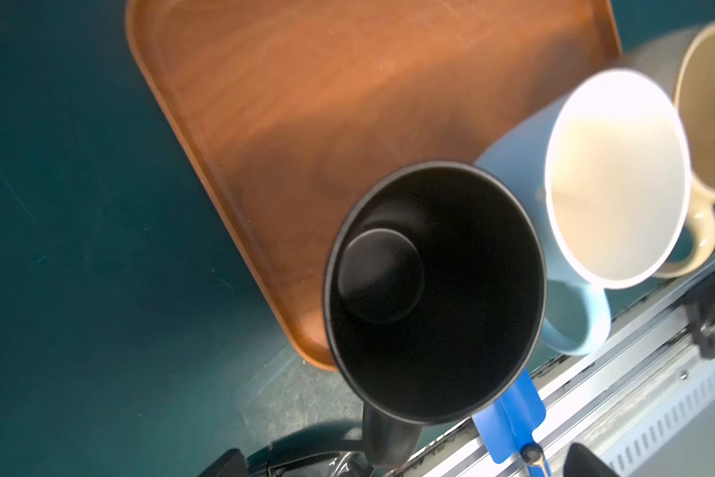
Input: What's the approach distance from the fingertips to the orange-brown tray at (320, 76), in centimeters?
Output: Roughly 15.3 cm
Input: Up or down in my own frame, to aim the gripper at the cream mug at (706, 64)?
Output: Up
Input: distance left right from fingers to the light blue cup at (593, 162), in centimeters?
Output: 10.4 cm right
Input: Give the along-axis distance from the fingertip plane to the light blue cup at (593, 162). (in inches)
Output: Roughly 4.5 in
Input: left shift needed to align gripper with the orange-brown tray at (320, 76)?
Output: Yes
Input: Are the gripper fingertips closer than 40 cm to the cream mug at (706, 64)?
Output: Yes
